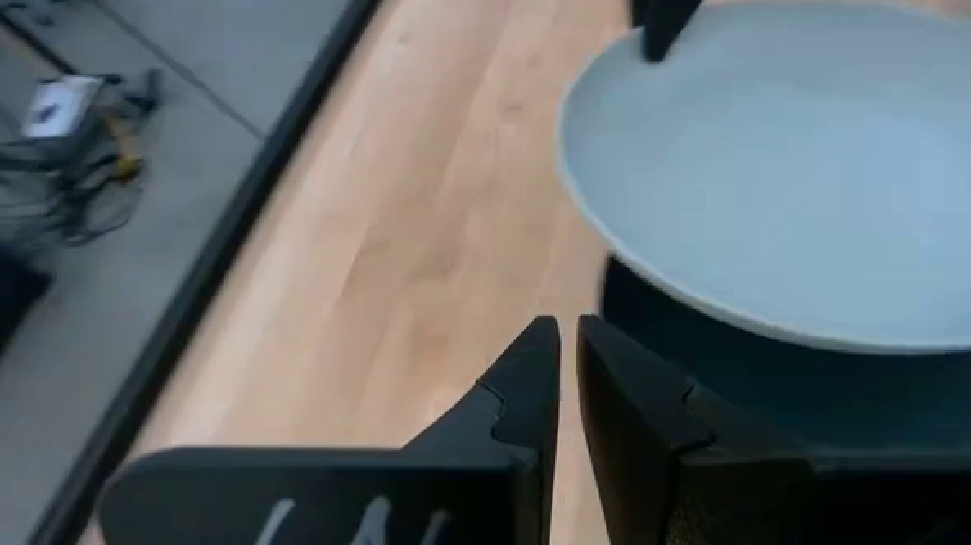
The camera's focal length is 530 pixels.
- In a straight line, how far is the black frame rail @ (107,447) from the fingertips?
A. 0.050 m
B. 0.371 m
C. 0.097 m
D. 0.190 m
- B
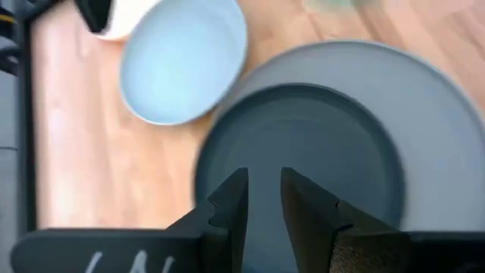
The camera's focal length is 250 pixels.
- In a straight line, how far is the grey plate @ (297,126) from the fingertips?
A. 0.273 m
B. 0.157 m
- B
